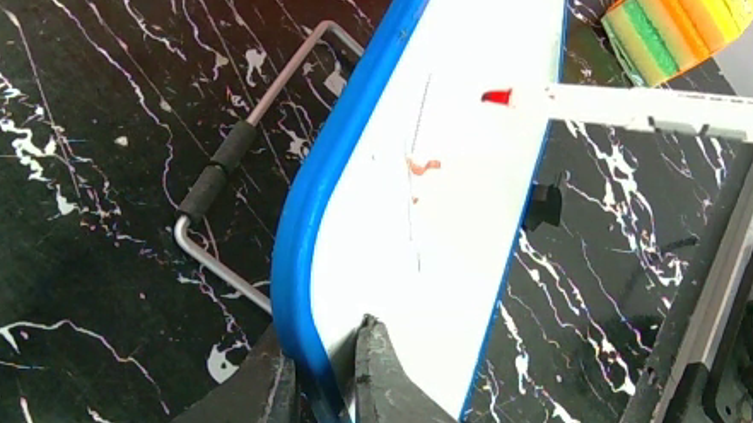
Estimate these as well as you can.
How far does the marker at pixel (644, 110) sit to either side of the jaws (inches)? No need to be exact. 3 right
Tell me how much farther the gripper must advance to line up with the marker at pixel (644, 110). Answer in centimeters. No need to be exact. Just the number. 4
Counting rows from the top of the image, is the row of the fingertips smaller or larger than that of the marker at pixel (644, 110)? larger
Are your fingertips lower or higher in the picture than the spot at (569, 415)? higher
